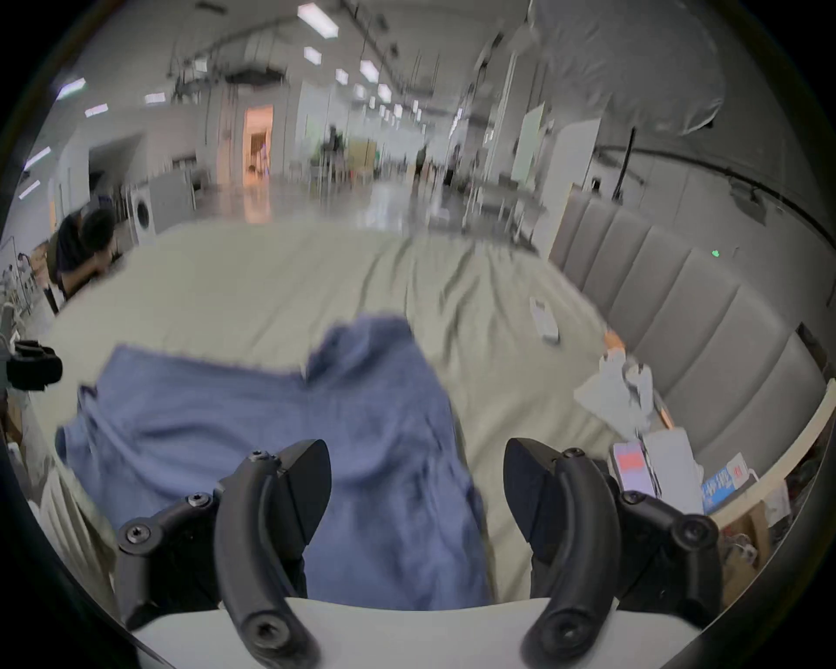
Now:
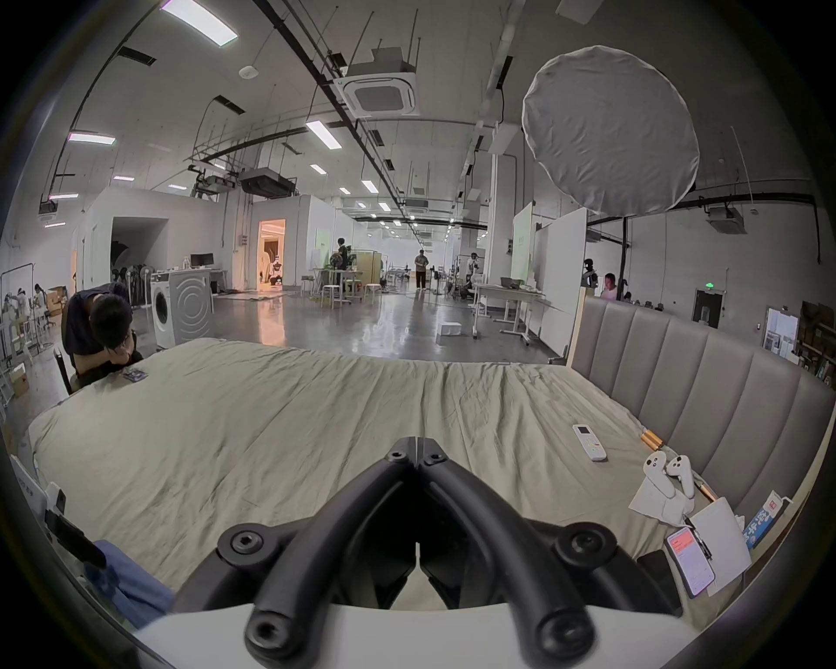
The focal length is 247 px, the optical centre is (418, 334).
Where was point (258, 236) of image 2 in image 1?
[244, 128]
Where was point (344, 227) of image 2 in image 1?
[338, 113]
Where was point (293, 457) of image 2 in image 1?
[239, 299]
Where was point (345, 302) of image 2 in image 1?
[335, 189]
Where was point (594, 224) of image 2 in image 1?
[611, 149]
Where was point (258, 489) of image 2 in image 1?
[202, 327]
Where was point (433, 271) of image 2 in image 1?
[431, 163]
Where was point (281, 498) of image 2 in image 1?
[219, 332]
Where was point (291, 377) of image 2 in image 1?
[256, 241]
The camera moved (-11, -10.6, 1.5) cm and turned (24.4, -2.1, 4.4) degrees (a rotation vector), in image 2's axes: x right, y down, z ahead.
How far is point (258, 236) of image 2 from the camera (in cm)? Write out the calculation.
Same point in image 1: (244, 128)
Lens distortion: too large to triangulate
Depth by eye ~ 625.4 cm
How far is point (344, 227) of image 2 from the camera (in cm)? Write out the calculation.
Same point in image 1: (338, 113)
Lens distortion: too large to triangulate
Depth by eye ~ 709.3 cm
